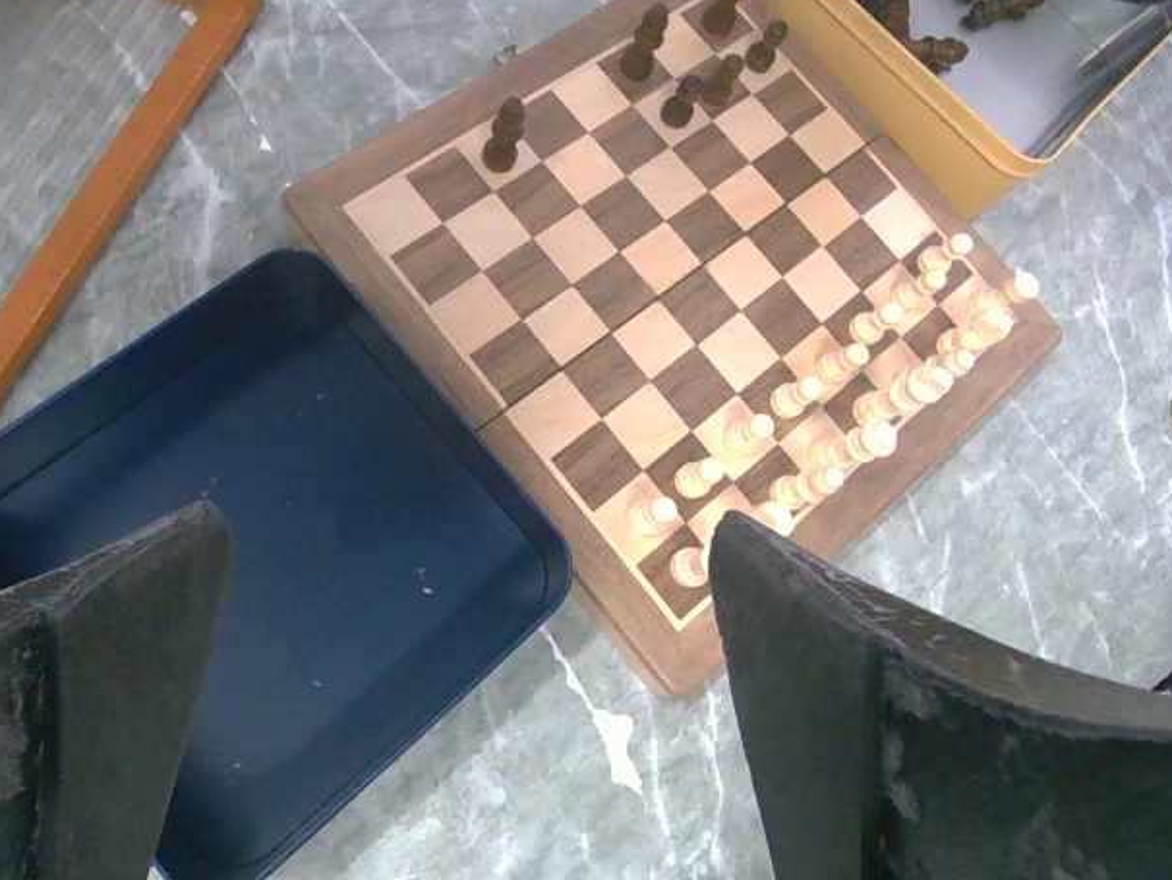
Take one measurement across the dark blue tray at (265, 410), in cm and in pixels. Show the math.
Physical size ≈ 19.7 cm
Edges: (103, 366), (400, 751)
Size in pixels = √((400 - 103)² + (751 - 366)²) = 486 px
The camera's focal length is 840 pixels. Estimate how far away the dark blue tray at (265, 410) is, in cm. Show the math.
Depth = focal length × physical size / size in pixels = 840 × 19.7 / 486 = 34.0 cm
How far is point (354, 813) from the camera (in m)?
0.343
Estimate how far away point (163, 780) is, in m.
0.121
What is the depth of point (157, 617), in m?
0.119
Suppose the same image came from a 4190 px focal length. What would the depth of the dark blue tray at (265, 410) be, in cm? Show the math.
Depth = focal length × physical size / size in pixels = 4190 × 19.7 / 486 = 169.8 cm
